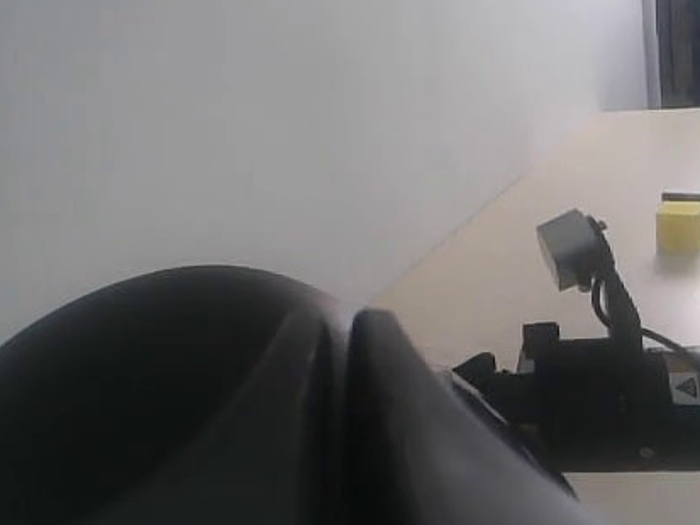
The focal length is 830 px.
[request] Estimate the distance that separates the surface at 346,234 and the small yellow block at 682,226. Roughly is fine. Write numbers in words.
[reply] forty-eight centimetres
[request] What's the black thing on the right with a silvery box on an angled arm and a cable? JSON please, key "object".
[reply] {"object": "black mechanical device, possibly part of a robot arm"}
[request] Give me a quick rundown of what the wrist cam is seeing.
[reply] Dark, blurry gripper fingers fill the lower foreground, with a large dark rounded shape to their left. Behind them are a plain pale wall and a light-coloured tabletop. On the right there's a black mechanical device with a cable, and a yellow block near the edge of the frame.
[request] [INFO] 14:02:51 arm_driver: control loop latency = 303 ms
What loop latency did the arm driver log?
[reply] 303 ms
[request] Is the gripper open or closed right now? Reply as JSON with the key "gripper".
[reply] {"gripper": "closed"}
